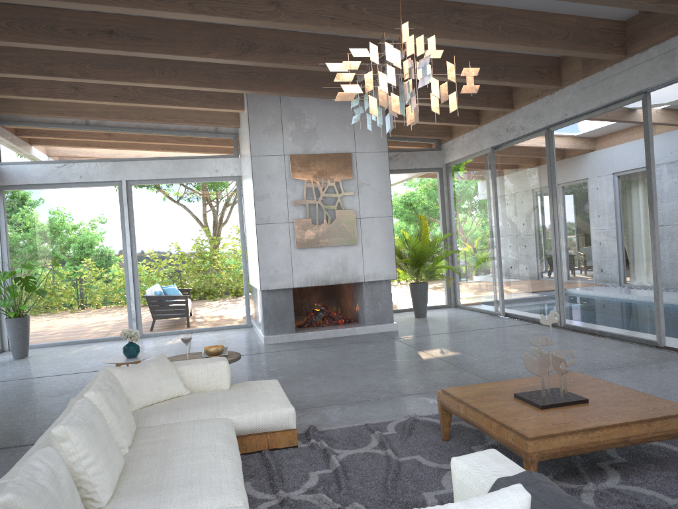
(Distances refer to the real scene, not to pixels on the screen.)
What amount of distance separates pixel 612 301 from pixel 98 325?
7886mm

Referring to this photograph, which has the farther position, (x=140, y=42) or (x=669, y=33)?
(x=140, y=42)

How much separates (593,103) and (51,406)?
263 inches

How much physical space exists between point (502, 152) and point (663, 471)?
22.4 ft

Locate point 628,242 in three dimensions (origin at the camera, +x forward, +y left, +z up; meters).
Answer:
(6.69, -3.30, 0.13)

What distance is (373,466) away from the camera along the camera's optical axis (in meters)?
3.49

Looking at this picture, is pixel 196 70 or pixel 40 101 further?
pixel 40 101

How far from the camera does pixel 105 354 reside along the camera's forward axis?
8.43 metres

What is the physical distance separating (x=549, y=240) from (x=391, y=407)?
4527 mm

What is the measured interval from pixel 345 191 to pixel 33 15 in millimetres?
4416

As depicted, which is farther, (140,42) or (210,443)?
(140,42)

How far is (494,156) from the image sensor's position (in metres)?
9.46

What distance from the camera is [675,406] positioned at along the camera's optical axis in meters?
3.13

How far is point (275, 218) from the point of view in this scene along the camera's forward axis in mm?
8396

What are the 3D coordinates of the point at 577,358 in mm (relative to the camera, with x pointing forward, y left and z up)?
(6070, -2461, -1071)

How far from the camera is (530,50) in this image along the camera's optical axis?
6.13m

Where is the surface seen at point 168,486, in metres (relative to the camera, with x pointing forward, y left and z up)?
(2.61, 0.76, -1.03)

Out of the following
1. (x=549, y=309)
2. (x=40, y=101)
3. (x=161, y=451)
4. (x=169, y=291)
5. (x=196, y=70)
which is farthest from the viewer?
(x=169, y=291)

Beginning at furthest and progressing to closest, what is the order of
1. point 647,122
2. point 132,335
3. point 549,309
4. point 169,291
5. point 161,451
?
point 169,291
point 549,309
point 647,122
point 132,335
point 161,451

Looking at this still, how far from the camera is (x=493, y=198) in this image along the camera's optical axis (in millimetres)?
9502

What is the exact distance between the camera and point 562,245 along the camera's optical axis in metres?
7.93

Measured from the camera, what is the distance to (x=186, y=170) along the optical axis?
33.3ft

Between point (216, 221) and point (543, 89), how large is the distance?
5712 mm
